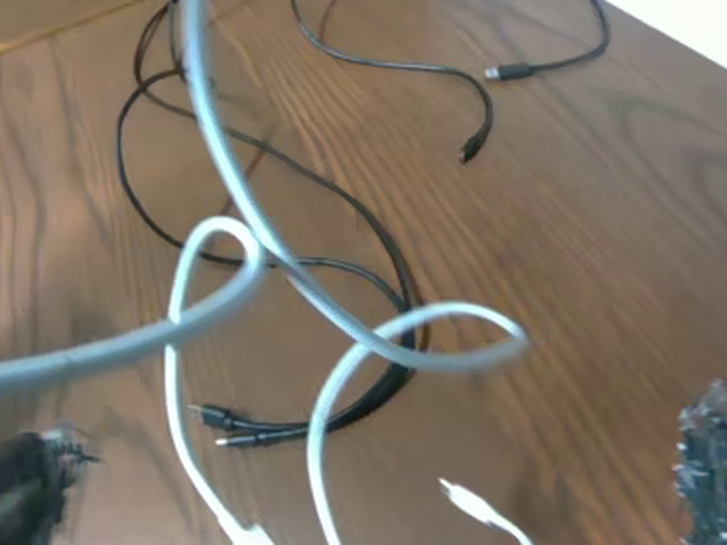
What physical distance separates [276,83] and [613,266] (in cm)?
37.6

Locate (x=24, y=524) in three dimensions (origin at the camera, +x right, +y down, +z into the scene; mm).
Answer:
(-44, 33, 84)

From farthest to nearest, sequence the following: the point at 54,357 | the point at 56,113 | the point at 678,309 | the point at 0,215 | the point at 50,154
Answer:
the point at 56,113, the point at 50,154, the point at 0,215, the point at 54,357, the point at 678,309

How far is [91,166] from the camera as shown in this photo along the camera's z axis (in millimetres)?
598

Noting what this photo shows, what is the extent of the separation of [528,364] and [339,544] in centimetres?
15.3

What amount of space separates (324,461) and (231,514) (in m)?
0.06

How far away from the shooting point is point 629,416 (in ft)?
1.20

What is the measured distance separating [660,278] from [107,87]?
1.905ft

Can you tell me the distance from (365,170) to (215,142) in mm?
140

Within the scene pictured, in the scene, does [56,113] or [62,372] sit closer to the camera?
[62,372]

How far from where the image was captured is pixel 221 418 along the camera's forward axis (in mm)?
394

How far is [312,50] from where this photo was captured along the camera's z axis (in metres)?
0.67

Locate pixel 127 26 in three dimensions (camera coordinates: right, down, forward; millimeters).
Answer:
(-291, -303, 770)

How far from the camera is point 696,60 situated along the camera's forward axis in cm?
55.5

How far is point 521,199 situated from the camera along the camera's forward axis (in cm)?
48.5

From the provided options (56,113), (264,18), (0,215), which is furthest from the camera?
(264,18)

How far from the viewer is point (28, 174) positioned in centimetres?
60.7

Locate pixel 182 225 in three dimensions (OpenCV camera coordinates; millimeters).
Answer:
(-150, -39, 525)

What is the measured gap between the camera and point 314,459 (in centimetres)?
37.9

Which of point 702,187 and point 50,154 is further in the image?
point 50,154

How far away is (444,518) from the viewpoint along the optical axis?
0.35 metres

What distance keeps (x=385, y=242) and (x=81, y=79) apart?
44.6 centimetres

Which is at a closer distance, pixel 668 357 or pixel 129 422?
pixel 668 357
